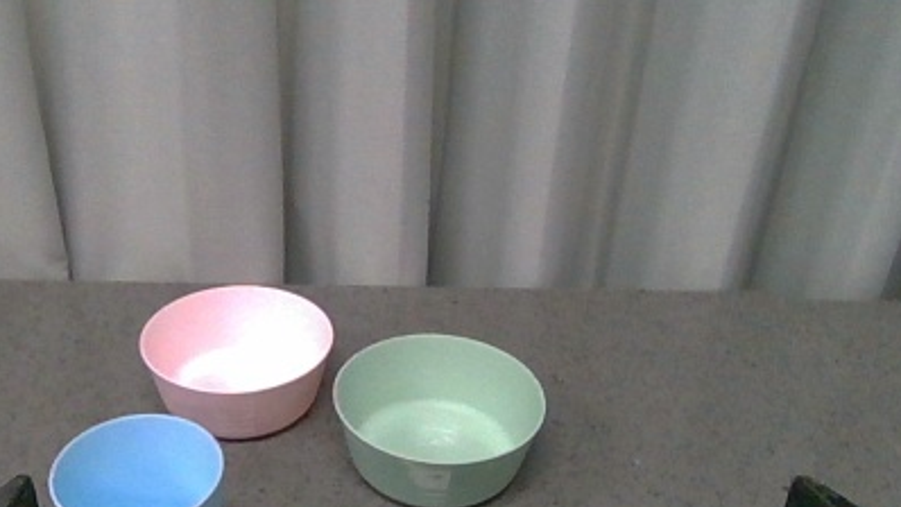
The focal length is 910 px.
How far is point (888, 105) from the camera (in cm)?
63.5
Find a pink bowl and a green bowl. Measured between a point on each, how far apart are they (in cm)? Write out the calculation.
Pink bowl: at (234, 356), depth ~ 60.8 cm
Green bowl: at (440, 413), depth ~ 55.5 cm
Offset across the image ~ 13.5 cm
Depth offset = 60.8 - 55.5 = 5.3 cm
Straight-line distance = sqrt(offset across the image**2 + depth offset**2) = sqrt(13.5**2 + 5.3**2) = 14.5 cm
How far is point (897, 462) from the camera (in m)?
0.526
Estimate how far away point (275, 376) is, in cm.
59.9
